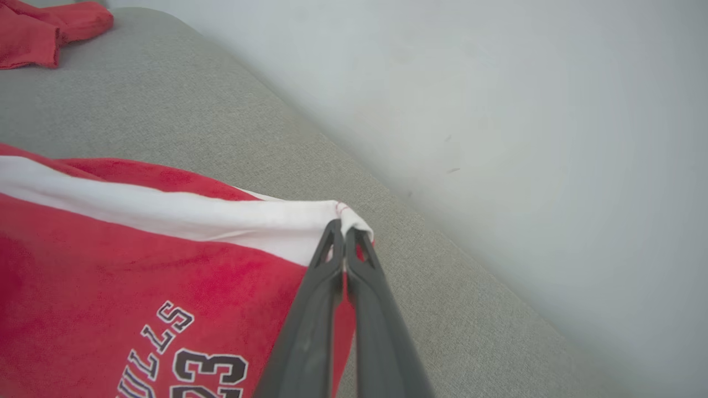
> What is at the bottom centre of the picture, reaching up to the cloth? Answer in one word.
Gripper
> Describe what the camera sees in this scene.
A dark gripper is closed around the edge of a red garment with a white band and lettering on it. The garment lies over a grey, fabric-like surface, with another piece of red cloth farther back. A plain pale wall fills the right side of the view.
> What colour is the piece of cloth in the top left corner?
Red
> Tell me how far into the scene point (275, 172) sits, measured from the camera. In cm, please.
29.6
> Measure the straight-line distance from the pale wall at (525, 139) to point (547, 256). In cm, please.
15.7
> Point (547, 256) and the pale wall at (525, 139): which is further from the camera?
point (547, 256)
